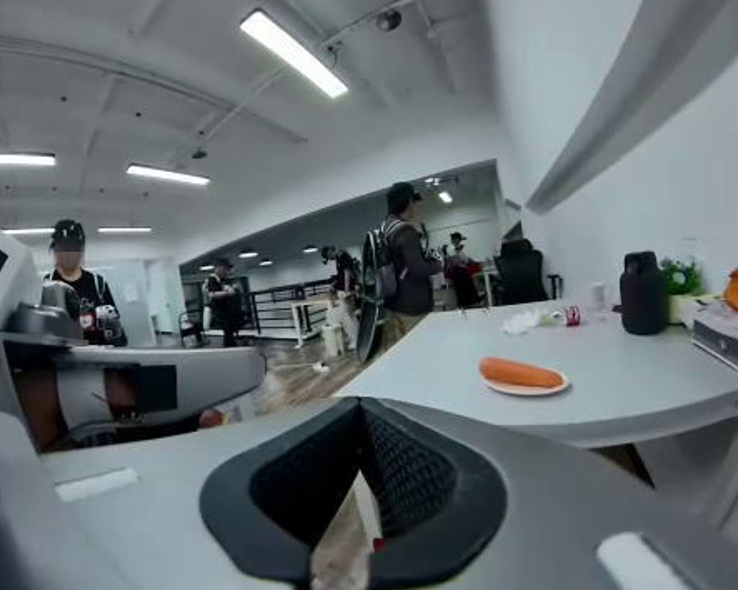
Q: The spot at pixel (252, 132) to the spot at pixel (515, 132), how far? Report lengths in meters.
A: 3.43 m
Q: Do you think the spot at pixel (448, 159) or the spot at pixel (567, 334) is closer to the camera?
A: The spot at pixel (567, 334)
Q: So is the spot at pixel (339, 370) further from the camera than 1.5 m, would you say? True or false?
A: True
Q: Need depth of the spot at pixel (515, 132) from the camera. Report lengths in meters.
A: 1.81 m
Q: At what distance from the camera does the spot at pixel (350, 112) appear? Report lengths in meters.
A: 2.99 m
